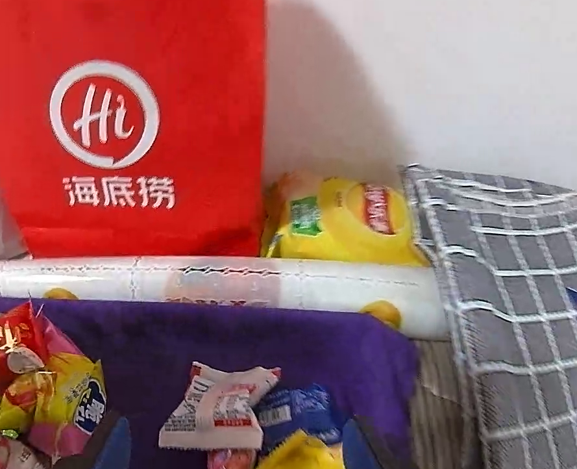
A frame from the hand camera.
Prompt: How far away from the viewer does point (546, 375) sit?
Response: About 25.1 centimeters

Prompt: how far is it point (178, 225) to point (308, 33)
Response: About 20.9 centimeters

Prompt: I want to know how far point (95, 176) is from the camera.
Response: About 28.2 centimeters

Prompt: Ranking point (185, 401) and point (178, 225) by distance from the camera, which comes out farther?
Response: Point (178, 225)

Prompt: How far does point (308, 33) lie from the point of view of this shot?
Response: About 33.4 centimeters

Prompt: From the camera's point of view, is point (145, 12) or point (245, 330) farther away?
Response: Point (245, 330)

